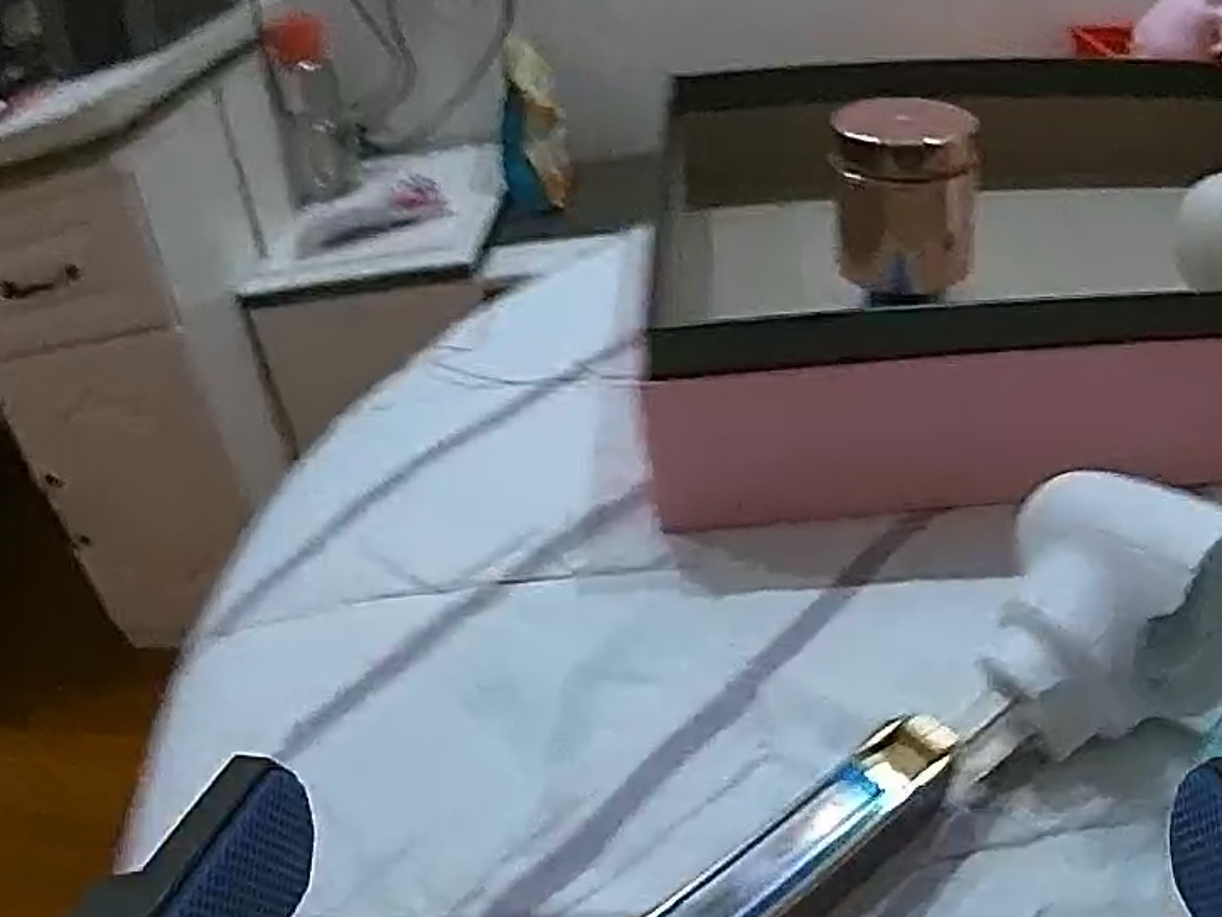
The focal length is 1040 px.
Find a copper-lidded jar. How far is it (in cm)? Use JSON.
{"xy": [902, 157], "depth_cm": 29.7}
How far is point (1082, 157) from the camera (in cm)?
43.6
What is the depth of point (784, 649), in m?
0.233
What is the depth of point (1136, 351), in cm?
24.7
